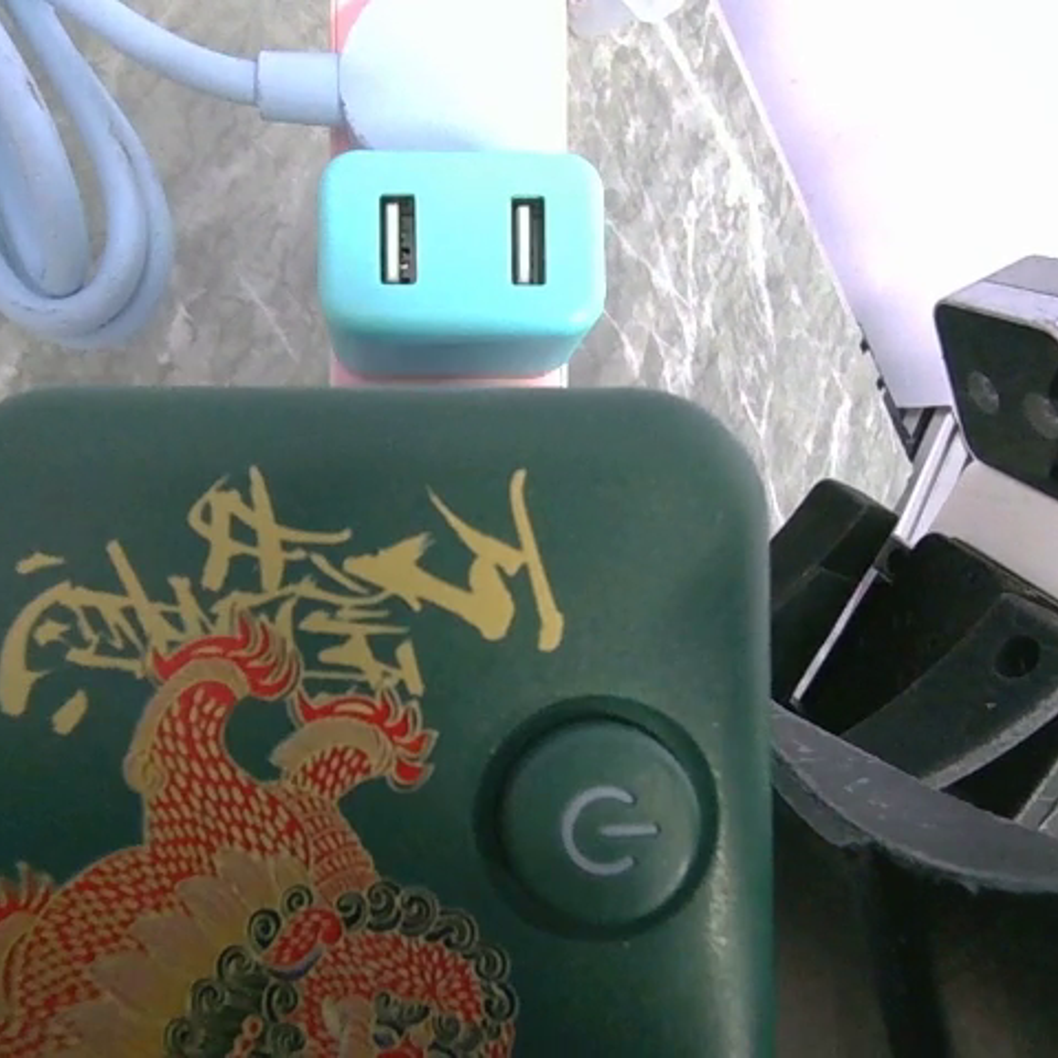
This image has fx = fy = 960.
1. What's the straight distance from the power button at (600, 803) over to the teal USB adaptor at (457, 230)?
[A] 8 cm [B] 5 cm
A
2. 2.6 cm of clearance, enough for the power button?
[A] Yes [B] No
A
